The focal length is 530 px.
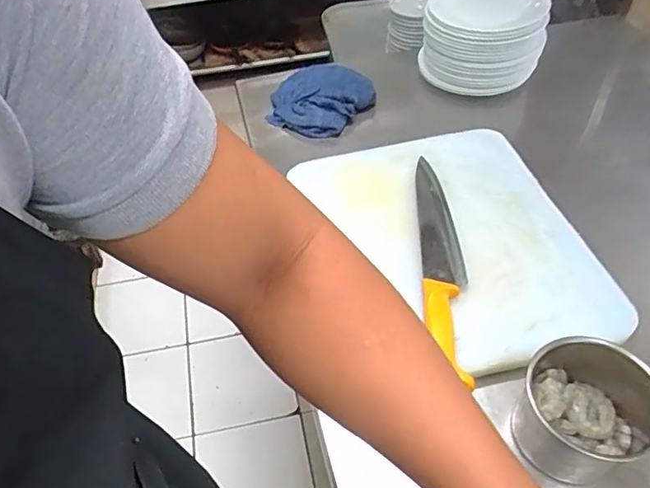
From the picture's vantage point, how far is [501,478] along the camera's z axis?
319mm

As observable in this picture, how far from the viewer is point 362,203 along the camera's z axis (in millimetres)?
735

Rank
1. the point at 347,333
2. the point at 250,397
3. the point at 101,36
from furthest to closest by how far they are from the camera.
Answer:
1. the point at 250,397
2. the point at 347,333
3. the point at 101,36

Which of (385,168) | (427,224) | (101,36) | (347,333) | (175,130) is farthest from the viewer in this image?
(385,168)

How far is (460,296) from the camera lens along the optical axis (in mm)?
628

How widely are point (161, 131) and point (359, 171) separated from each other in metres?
0.568

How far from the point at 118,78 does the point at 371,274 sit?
0.193m

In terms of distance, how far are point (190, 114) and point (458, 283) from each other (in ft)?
1.486

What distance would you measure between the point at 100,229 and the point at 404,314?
0.195 metres

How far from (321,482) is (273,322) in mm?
1168

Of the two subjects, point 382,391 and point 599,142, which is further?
point 599,142

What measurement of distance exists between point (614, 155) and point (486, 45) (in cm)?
25.9

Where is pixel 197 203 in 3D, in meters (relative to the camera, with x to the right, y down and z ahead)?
(-0.063, -0.020, 0.257)

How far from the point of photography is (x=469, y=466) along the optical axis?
1.033 feet

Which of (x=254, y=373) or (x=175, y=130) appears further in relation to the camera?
(x=254, y=373)

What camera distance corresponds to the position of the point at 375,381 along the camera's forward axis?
319 mm

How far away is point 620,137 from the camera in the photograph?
32.88 inches

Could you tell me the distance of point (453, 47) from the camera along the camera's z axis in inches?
34.70

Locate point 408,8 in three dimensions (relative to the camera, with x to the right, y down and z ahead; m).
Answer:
(0.166, -0.471, 1.096)

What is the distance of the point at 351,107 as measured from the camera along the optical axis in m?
0.897

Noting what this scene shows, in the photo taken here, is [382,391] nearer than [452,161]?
Yes

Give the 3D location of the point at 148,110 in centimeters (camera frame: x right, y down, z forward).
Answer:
(-7.6, -5.7, 22.6)

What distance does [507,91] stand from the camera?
36.29 inches
